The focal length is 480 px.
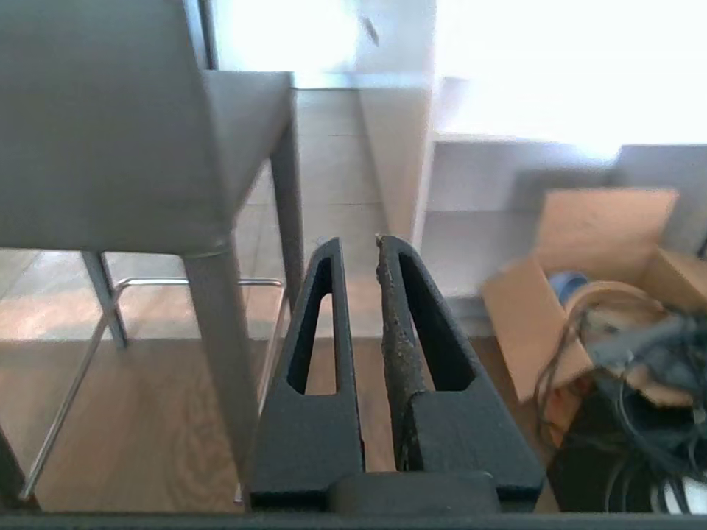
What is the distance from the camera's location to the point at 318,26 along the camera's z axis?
2.180 m

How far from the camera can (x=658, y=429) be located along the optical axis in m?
0.562

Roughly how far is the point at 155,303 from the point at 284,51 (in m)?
1.603

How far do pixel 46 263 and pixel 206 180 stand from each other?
3.642 ft

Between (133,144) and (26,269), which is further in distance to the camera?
(26,269)

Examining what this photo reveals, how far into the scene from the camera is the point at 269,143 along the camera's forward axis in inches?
20.46

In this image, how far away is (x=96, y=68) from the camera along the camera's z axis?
295 millimetres

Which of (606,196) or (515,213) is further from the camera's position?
(515,213)

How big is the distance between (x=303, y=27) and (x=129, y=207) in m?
2.108

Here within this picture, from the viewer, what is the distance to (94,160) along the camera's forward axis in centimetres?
33.3

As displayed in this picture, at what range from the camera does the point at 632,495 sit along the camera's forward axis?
53.8cm

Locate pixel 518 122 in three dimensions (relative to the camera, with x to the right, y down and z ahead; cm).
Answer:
(28.4, -24.7, 83.9)

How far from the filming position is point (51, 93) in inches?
11.95

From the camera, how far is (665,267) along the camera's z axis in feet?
3.025

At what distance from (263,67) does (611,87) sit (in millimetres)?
1733

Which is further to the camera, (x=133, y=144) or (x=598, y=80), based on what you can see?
(x=598, y=80)

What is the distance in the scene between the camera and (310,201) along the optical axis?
1479mm

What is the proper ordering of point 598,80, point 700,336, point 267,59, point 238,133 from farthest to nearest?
1. point 267,59
2. point 598,80
3. point 700,336
4. point 238,133

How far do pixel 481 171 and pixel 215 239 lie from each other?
954 mm

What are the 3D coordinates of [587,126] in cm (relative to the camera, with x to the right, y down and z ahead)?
(39.6, -23.6, 82.5)

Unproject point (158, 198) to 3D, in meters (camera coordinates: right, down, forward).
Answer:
(-0.147, -0.050, 0.351)

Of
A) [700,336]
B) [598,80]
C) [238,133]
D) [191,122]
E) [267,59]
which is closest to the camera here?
[191,122]

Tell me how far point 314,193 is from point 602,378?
1.051 metres
